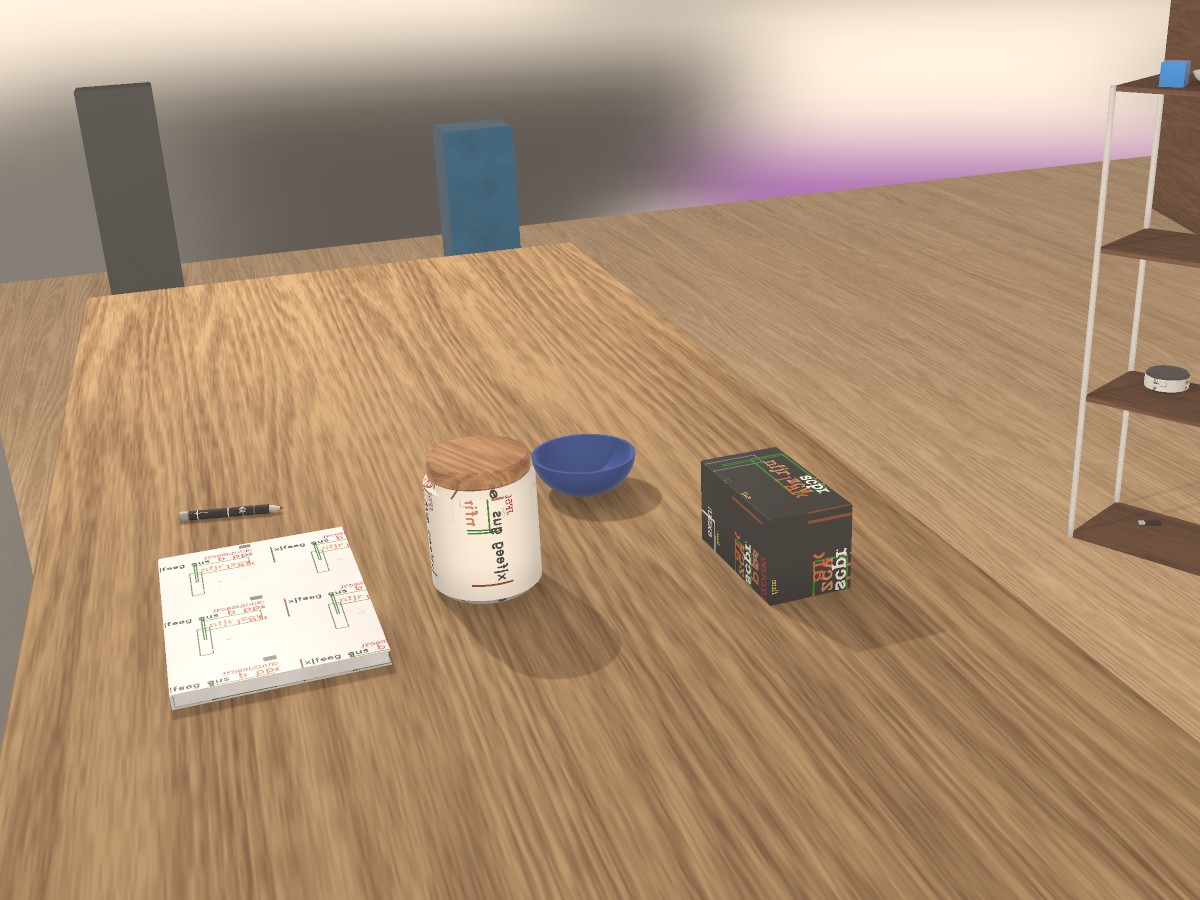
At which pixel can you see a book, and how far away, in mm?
[266, 617], 1034 mm

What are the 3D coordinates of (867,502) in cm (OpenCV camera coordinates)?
(23.8, 4.7, 120.6)

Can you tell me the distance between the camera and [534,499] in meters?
1.060

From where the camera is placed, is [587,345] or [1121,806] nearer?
[1121,806]

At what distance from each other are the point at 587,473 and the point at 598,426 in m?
0.207

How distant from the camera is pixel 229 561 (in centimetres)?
112.7

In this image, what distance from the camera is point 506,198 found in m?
2.991

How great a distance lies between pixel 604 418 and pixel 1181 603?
5.313ft

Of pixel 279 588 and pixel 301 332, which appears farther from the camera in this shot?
pixel 301 332

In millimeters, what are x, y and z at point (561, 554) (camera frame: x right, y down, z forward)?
(-32, 88, 1138)

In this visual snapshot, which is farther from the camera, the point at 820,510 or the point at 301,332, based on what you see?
the point at 301,332

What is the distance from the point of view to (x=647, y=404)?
4.797 feet

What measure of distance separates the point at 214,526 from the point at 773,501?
514mm

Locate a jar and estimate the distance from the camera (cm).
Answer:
(482, 519), 103.0 cm

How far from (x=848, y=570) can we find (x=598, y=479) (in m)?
0.259

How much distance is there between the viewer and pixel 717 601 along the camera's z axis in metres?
1.051

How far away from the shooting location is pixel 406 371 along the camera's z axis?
1.602 m

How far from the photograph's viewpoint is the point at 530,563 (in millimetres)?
1067

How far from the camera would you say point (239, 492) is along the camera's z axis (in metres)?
1.290
